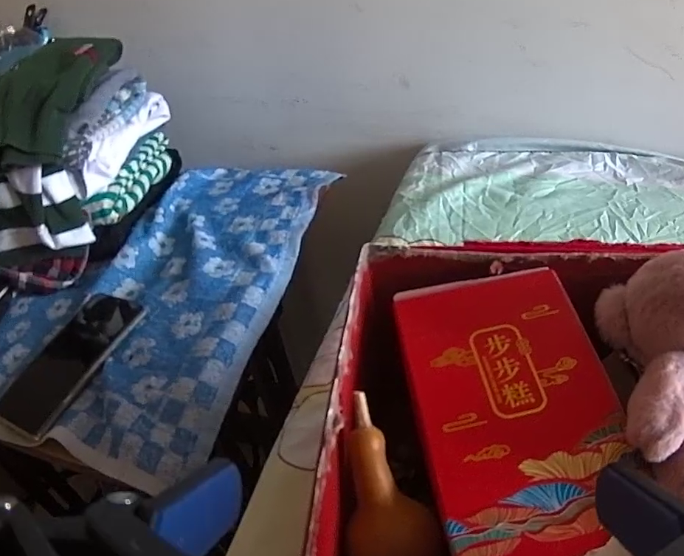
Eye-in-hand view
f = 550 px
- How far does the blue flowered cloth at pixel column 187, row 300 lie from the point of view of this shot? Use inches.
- Somewhere near 19.1 inches.
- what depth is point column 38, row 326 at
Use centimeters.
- About 50.0 centimeters.
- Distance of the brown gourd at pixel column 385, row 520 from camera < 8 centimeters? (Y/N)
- N
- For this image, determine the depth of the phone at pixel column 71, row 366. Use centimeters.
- It's 42.9 centimeters away.
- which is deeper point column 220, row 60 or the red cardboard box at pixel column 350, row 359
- I think point column 220, row 60.
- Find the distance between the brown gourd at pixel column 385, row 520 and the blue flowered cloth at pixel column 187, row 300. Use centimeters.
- It comes to 34.5 centimeters.
